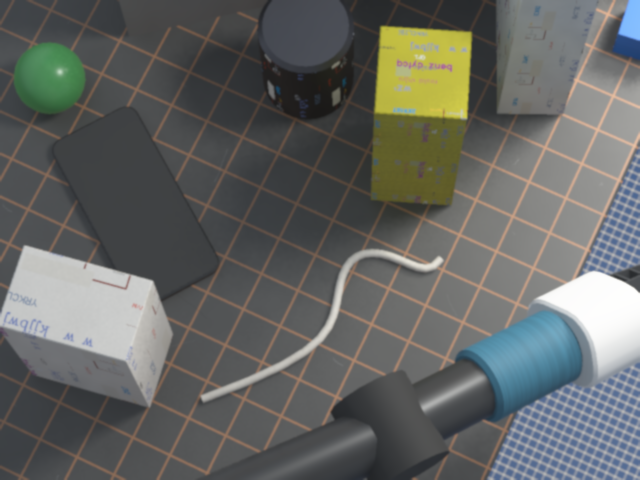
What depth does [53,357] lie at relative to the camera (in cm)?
138.2

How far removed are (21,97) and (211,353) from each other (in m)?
0.255

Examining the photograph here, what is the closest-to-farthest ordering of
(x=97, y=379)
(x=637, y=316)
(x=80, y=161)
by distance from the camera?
(x=637, y=316) → (x=97, y=379) → (x=80, y=161)

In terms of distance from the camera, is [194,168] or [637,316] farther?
[194,168]

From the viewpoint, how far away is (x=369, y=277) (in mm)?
1499

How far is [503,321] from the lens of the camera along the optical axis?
1488 mm

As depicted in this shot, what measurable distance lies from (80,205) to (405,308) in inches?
10.70

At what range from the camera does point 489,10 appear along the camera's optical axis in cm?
156.2

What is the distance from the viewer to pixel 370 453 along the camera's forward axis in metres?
1.191

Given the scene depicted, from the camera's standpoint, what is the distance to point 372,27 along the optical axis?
61.39 inches

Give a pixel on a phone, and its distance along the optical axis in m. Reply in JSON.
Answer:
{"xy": [135, 203], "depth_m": 1.511}

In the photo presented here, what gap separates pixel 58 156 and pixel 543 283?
1.314 ft

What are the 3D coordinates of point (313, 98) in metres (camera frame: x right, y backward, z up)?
(-0.005, -1.488, 0.111)

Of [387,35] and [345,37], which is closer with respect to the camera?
[387,35]

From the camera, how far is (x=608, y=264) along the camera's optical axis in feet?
7.454

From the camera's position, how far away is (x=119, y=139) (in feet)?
5.007

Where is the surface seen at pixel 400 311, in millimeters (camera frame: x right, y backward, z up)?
(63, -1491, -56)

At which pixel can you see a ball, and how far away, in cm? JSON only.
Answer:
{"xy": [49, 78], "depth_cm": 149.2}

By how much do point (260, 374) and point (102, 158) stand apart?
219mm
